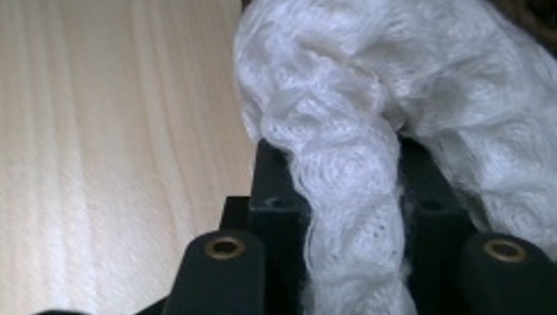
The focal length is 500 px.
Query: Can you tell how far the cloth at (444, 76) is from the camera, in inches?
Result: Approximately 3.2 inches.
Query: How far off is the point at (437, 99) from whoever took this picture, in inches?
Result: About 3.3 inches from the camera.
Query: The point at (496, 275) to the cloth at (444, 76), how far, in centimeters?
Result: Approximately 3.3 centimeters.
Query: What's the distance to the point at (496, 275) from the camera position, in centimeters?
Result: Approximately 6.4 centimeters.
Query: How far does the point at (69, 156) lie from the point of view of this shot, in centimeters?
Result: The point at (69, 156) sits about 12.7 centimeters away.
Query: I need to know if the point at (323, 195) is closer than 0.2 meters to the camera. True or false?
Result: true
